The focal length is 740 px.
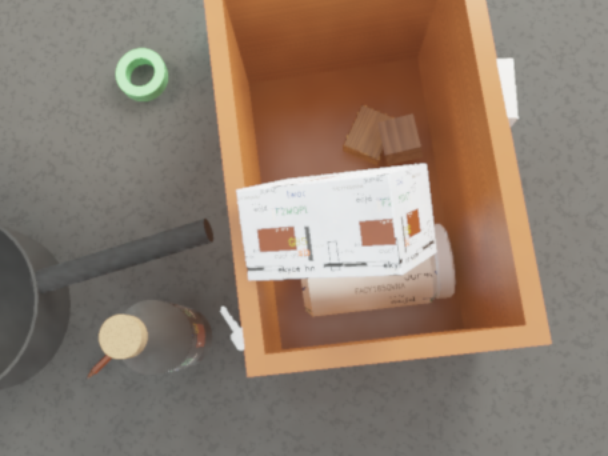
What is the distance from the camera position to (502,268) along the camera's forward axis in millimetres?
546

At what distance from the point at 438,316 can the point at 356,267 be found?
0.27 metres

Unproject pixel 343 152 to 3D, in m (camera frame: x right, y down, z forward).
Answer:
(0.039, -0.076, 0.746)

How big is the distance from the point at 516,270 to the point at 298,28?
28.2cm

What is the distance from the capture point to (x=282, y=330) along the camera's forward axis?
0.72 m

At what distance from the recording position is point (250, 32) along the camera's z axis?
0.64 m

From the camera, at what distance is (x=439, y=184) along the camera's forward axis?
739 millimetres

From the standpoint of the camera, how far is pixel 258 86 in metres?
0.76

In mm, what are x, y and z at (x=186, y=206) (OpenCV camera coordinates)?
(-121, -22, 745)

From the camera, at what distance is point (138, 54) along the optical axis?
2.463 feet

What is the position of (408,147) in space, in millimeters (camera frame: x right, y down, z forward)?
(94, -73, 682)

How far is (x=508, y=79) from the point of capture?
691mm

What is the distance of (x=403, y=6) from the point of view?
24.82 inches

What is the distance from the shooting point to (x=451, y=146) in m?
0.66
